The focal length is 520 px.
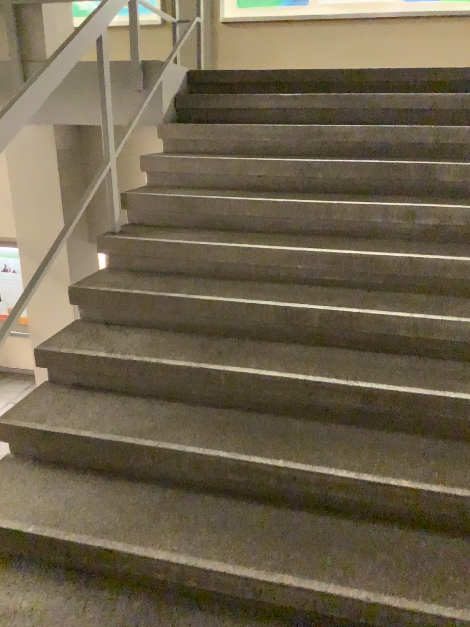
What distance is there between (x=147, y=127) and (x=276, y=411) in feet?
7.54

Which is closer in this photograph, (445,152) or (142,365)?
(142,365)

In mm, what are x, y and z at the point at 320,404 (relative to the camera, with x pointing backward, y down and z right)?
(-1843, 347, 309)

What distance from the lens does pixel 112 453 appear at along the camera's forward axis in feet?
5.81

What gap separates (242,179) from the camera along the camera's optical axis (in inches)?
107

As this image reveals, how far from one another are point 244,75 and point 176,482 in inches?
104

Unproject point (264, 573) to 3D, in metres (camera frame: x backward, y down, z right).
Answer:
(-1.42, 0.73, 0.08)

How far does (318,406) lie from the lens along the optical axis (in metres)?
1.85

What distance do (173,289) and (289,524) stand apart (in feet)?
3.54

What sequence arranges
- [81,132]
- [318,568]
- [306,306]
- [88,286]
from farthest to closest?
[81,132] > [88,286] > [306,306] > [318,568]

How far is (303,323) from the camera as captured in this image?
206 centimetres

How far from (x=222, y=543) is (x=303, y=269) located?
46.9 inches

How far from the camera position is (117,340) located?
6.99ft

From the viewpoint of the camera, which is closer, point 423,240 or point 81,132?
point 423,240

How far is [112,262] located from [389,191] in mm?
1407

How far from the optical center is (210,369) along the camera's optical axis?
1878mm

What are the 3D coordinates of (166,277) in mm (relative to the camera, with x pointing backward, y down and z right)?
(-2381, -137, -311)

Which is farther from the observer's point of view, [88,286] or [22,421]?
[88,286]

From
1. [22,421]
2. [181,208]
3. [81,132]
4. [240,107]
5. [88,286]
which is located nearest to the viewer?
[22,421]

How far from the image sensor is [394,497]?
1.58 meters

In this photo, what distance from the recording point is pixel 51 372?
209 centimetres

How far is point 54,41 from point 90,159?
2.43 feet

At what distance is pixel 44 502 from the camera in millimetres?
1670
